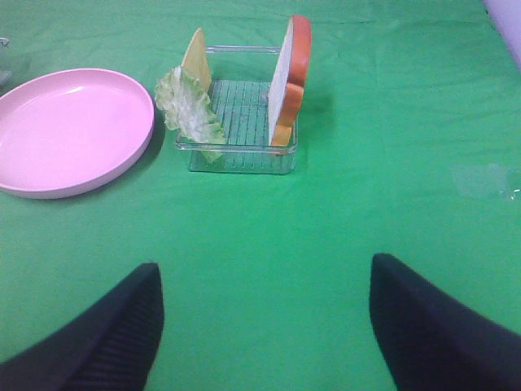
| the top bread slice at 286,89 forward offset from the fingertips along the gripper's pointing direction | 0.318 m. |
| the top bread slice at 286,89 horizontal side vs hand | Right. |
